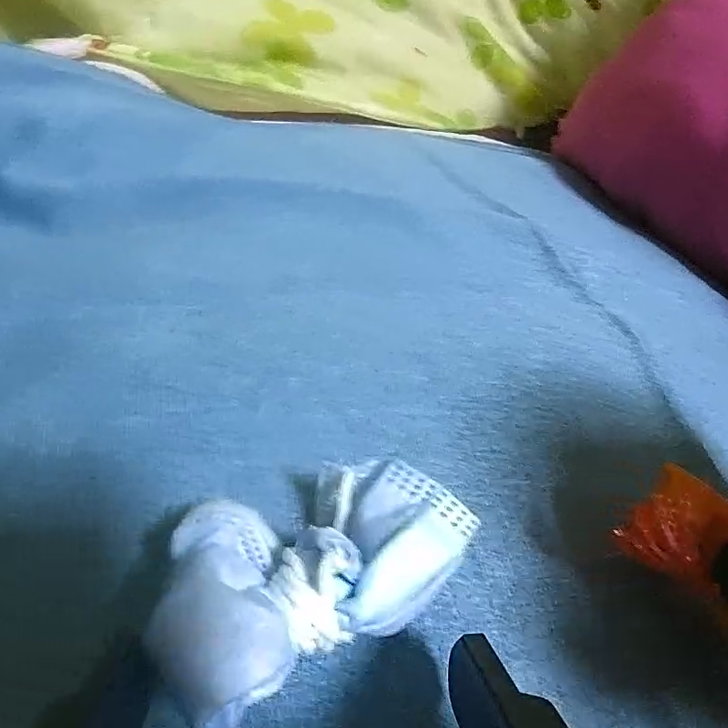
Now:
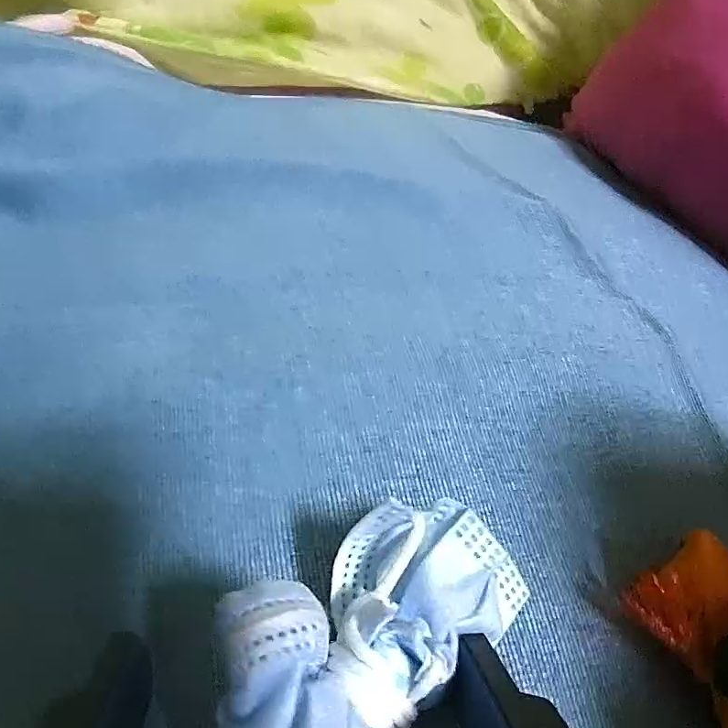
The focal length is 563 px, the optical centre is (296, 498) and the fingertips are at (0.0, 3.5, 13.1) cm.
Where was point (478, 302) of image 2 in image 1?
[453, 305]
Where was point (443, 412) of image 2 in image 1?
[421, 400]
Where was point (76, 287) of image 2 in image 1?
[88, 288]
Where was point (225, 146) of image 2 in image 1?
[226, 166]
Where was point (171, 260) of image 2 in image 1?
[175, 266]
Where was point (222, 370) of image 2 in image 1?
[221, 360]
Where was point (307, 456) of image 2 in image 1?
[297, 433]
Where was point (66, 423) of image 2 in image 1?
[80, 403]
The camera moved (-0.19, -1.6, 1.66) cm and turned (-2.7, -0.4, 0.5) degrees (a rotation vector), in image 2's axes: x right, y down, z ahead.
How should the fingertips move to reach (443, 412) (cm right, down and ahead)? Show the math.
In image 1: (421, 400)
Lens distortion: small
With the camera's turn undone = (421, 400) rotated by (2.7, 0.4, -0.5) degrees = (425, 371)
Shift in y = 371 - 412 = -41 px
Pixels from centre = 371 - 498 = -127 px
Depth = (focal length * move down - pixels from centre * move ahead) / shift = (563 * (-1.6) - (-127) * 1.66) / (-41) = (-900.8 - (-210.82)) / (-41) = -689.98 / (-41) = 16.8 cm
Right of the camera: about 4.5 cm
Down from the camera: about -2.7 cm
From the fingertips = (right, down, depth) - fingertips = (4.5, -2.7, 16.8) - (0.0, 3.5, 13.1) = (4.5, -6.2, 3.7) cm
Between the fingers? no
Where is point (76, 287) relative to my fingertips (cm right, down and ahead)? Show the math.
In image 1: (88, 288)
Lens distortion: too large to triangulate
Depth by eye: about 18.8 cm
Right of the camera: about -8.2 cm
Down from the camera: about -7.9 cm
From the fingertips = (right, down, depth) - fingertips = (-8.2, -7.9, 18.8) - (0.0, 3.5, 13.1) = (-8.2, -11.4, 5.7) cm
Between the fingers? no
